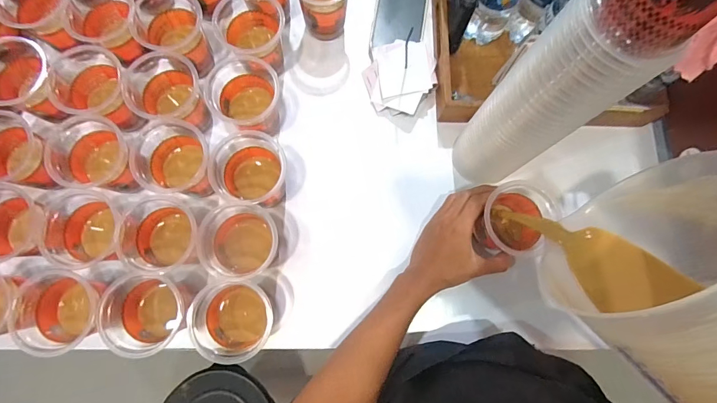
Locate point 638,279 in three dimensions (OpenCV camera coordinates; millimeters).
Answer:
(297, 83, 414)

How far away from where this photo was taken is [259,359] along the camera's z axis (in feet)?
3.66

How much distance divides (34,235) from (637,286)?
68.0cm

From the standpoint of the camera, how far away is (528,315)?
54.2 cm

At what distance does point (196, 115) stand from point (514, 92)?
41.3cm

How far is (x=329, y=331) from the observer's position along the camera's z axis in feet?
1.75

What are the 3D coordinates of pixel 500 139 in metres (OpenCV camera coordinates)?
(0.166, -0.072, 0.454)

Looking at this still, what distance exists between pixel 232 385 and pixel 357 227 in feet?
2.02

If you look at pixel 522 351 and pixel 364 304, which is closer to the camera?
pixel 522 351

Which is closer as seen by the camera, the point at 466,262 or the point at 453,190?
the point at 466,262

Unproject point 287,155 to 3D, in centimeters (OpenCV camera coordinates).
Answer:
(-10.5, -6.8, 57.9)

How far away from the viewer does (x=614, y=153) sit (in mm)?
588

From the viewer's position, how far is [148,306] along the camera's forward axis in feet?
1.60

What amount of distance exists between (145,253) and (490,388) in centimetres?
42.6

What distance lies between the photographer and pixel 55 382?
1.44m

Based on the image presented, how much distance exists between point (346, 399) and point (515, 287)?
0.30 m

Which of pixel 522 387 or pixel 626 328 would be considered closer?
pixel 626 328

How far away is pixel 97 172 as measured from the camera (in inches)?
19.99

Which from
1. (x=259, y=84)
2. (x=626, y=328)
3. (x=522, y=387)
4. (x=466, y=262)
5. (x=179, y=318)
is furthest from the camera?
(x=259, y=84)

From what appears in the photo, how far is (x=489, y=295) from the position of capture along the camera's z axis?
1.837 feet

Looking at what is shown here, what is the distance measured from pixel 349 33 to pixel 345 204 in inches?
10.99

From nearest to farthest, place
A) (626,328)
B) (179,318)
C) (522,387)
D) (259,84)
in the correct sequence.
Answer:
(626,328) < (522,387) < (179,318) < (259,84)

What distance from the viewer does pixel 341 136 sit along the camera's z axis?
58.7cm
